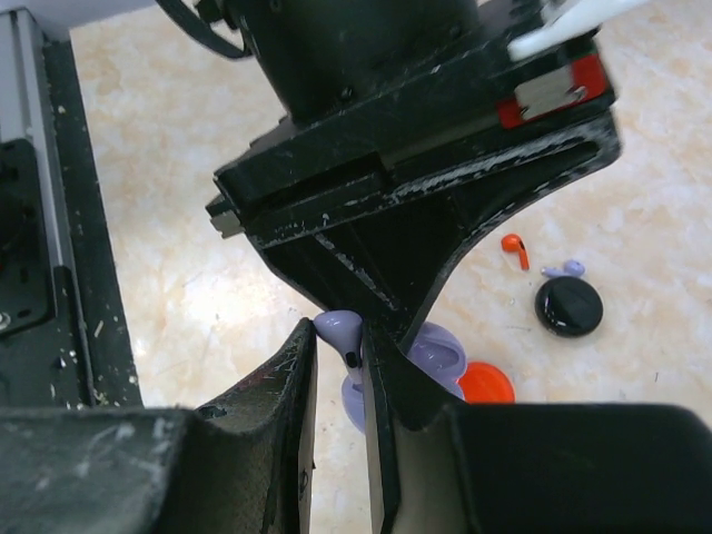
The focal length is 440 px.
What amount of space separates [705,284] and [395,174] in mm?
368

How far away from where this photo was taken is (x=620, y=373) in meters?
0.32

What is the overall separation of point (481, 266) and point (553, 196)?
0.10 metres

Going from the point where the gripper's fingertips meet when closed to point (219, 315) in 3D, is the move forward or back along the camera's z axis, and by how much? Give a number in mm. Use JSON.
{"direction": "forward", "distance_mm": 200}

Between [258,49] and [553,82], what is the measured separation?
67mm

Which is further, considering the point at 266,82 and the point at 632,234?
the point at 266,82

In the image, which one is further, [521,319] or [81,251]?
[81,251]

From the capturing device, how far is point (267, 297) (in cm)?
35.4

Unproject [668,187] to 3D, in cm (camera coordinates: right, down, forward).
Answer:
(28.1, -7.5, 38.8)

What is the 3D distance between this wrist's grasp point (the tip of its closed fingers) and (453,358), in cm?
4.8

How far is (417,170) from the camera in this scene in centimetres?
10.2

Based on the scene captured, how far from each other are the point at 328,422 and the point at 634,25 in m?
0.53

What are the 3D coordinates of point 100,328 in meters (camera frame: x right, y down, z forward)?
(-0.211, 0.048, 0.357)

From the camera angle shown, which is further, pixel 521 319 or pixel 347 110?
pixel 521 319

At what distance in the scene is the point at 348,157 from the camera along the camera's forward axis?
0.324 ft

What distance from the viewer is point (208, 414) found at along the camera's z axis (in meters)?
0.07

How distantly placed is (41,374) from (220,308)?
14.2 centimetres

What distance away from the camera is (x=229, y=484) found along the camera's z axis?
4.3cm

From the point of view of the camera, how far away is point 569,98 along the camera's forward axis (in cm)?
8.1

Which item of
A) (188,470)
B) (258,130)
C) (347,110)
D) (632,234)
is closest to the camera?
(188,470)

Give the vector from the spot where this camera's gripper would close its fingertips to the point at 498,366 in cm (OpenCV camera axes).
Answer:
(11.1, 5.2, 17.8)

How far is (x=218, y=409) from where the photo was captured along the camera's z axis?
7.5 cm

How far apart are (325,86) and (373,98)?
18 mm

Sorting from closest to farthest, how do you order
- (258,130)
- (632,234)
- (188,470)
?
(188,470), (632,234), (258,130)

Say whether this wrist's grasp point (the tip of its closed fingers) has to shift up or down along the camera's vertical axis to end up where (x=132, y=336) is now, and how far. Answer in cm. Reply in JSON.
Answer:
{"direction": "down", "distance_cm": 3.2}

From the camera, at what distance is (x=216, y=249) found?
374mm

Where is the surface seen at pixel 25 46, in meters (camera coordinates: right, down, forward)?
(-0.370, -0.251, 0.483)
